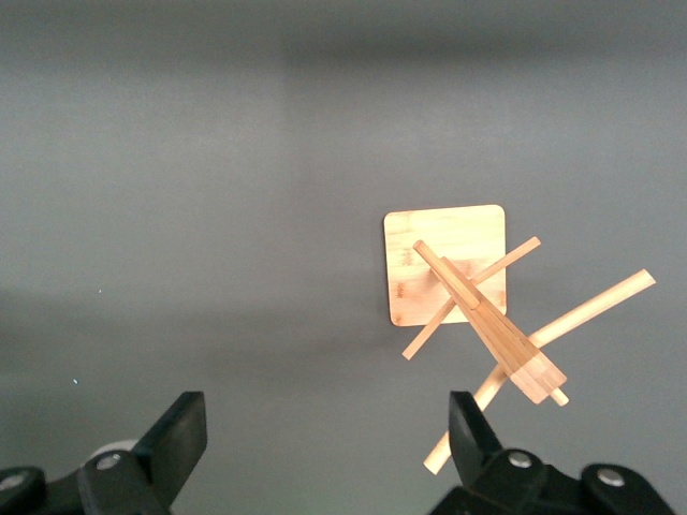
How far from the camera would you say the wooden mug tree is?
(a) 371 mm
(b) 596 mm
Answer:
a
